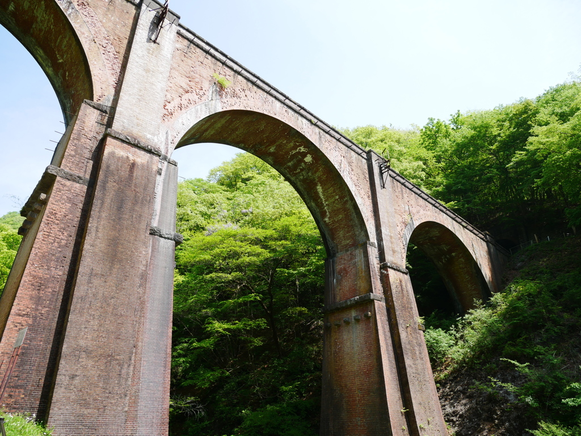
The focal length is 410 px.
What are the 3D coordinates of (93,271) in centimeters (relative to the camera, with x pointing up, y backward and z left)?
(-75, -575, 275)

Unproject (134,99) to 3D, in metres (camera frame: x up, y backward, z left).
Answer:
(2.14, -7.41, 2.81)

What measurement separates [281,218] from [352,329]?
6345 millimetres

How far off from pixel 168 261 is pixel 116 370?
191cm

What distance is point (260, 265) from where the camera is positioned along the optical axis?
14930 mm

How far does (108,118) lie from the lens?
7035 mm

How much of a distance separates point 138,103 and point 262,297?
1086 cm

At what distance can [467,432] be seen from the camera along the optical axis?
36.2ft

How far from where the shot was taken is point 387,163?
1393 cm

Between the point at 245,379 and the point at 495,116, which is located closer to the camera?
the point at 245,379

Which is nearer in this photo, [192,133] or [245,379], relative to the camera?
[192,133]

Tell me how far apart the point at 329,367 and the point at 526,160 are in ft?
53.9

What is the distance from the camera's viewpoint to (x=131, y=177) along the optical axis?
22.2 ft

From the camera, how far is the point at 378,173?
1352 cm

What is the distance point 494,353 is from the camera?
42.9ft

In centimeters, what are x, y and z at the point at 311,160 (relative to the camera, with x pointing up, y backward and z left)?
(168, -1201, -62)

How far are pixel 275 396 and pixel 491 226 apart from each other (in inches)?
706

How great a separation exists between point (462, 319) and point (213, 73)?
13404mm

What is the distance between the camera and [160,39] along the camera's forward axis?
8.44 meters

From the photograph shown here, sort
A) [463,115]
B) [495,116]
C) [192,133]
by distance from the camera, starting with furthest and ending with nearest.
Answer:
[463,115], [495,116], [192,133]

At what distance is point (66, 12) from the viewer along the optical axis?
23.8 feet

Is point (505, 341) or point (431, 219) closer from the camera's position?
point (505, 341)

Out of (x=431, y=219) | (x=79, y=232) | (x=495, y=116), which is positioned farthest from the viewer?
(x=495, y=116)
